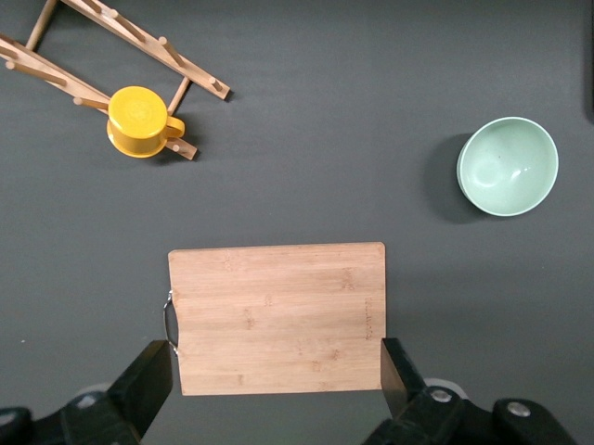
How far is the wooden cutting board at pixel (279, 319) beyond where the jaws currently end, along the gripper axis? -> 15.3in
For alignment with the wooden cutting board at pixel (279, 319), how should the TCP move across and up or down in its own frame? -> left by 0.9in; down by 4.6in
